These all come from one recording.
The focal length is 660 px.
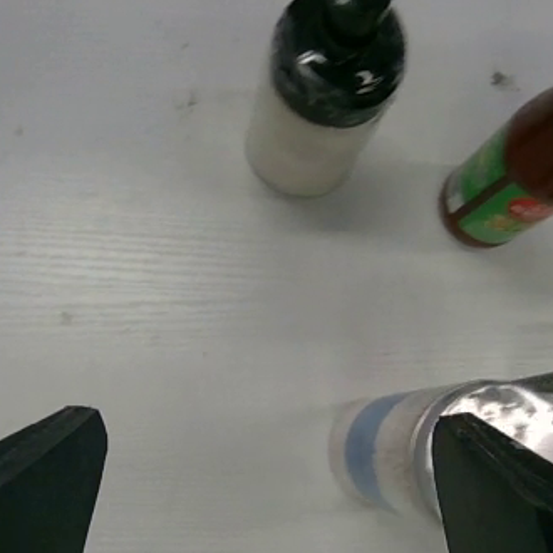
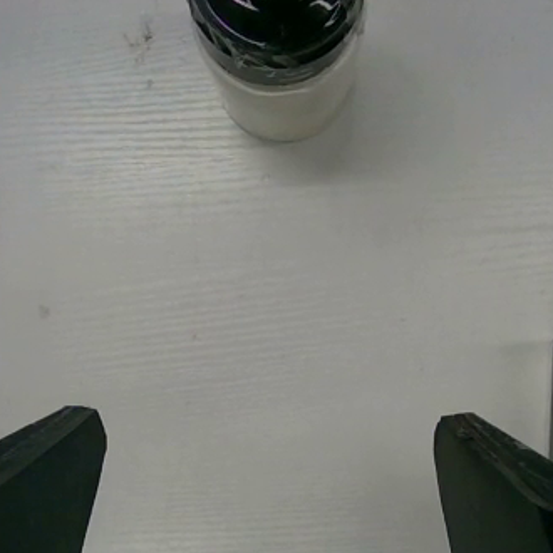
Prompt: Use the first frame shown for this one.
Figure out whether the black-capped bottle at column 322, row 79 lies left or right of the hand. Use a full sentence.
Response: Horizontally, the black-capped bottle at column 322, row 79 is offset from the gripper to the right.

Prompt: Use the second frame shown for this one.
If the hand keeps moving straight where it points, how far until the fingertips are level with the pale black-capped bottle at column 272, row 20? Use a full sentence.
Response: The axial distance from the jaws to the pale black-capped bottle at column 272, row 20 is 12.2 centimetres.

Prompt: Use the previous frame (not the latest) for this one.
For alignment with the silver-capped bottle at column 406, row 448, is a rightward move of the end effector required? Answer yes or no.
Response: Yes.

